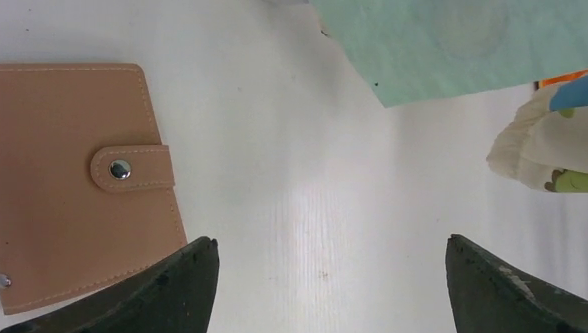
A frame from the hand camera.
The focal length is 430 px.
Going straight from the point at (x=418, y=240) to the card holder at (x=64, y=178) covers 267 millimeters.
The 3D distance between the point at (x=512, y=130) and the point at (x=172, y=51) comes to 201 millimeters.
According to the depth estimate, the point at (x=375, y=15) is 208 millimeters from the camera.
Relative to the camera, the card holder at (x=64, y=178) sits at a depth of 202 millimeters.
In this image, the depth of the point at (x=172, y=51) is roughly 252 millimeters.
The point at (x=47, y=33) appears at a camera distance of 218 millimeters.
